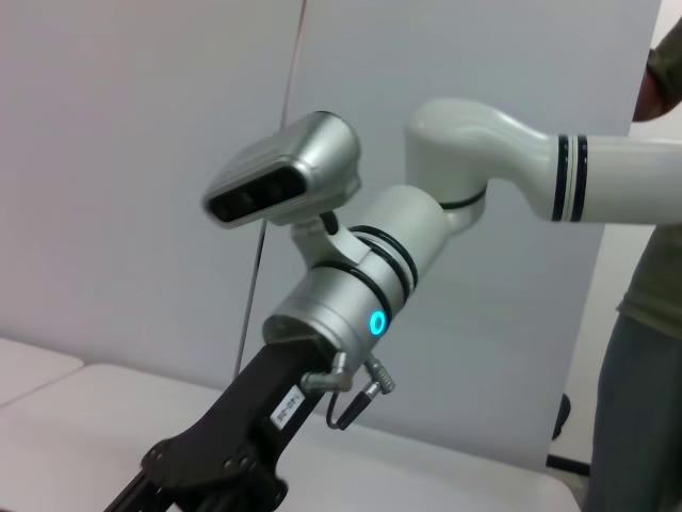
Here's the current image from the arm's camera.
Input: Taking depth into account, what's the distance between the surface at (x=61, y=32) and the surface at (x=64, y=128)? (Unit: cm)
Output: 11.4
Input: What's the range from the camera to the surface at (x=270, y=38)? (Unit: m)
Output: 0.758
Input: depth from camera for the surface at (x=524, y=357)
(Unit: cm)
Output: 76.4
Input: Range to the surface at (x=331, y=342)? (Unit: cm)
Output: 39.0
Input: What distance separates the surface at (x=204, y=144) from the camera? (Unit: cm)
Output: 78.1
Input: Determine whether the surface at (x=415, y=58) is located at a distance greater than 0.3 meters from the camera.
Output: yes
